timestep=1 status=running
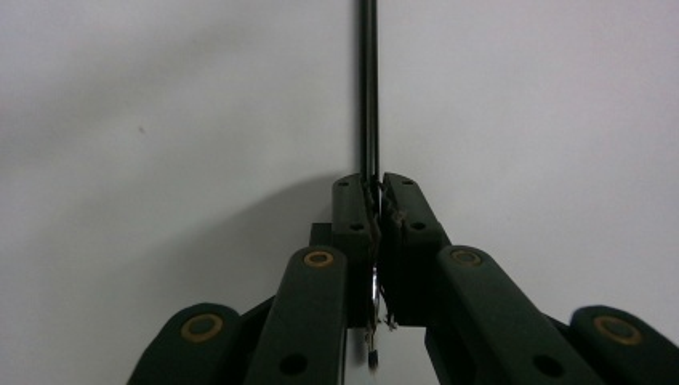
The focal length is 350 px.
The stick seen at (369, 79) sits 0.109 m from the camera.
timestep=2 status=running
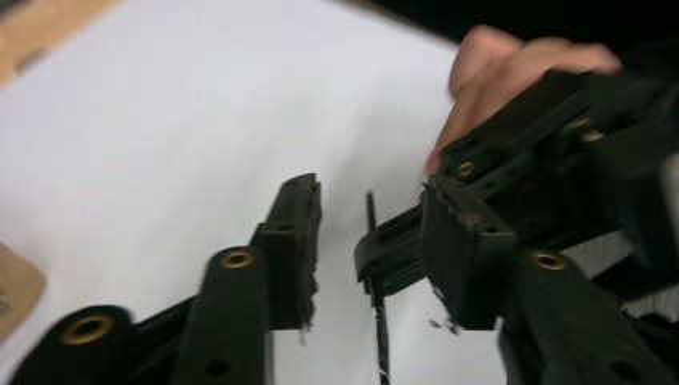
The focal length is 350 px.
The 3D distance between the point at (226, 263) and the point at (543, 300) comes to 0.061 m.
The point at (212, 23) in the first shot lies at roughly 0.104 m from the camera.
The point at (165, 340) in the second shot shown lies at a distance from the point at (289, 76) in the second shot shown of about 0.347 m.
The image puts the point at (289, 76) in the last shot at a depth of 0.376 m.
